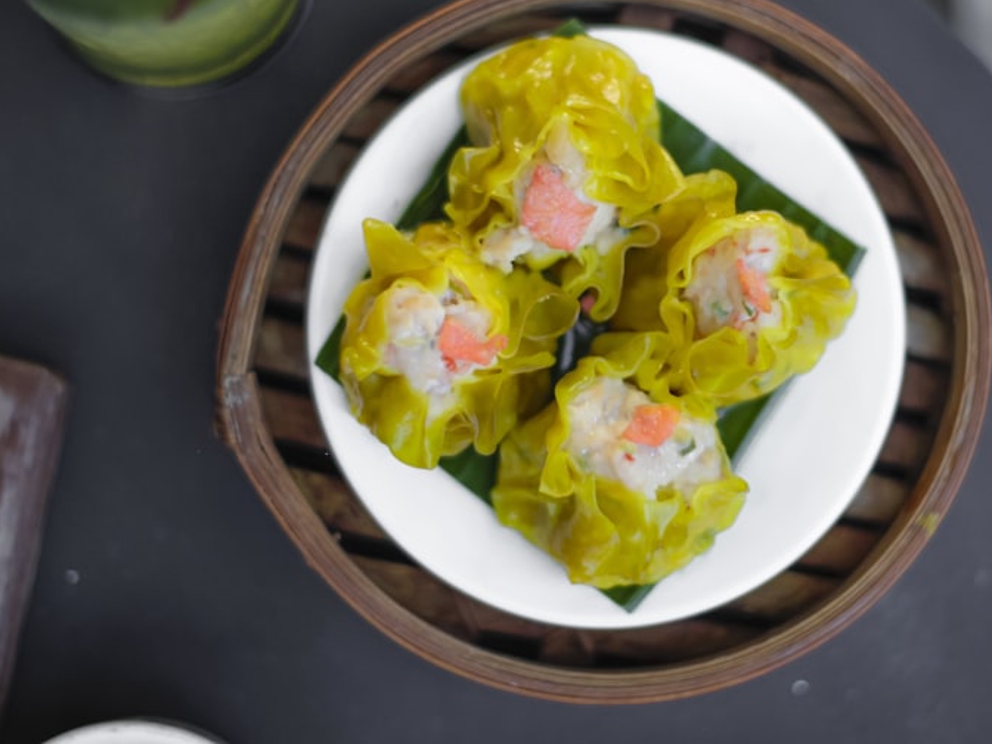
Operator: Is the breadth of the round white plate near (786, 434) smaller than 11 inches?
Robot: Yep
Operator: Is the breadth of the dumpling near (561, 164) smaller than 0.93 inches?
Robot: Nope
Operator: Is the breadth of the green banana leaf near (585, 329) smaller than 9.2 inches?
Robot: Yep
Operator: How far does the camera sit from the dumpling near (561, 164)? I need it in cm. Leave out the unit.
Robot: 34.5
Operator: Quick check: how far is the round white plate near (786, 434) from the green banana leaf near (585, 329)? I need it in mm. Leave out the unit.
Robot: 49
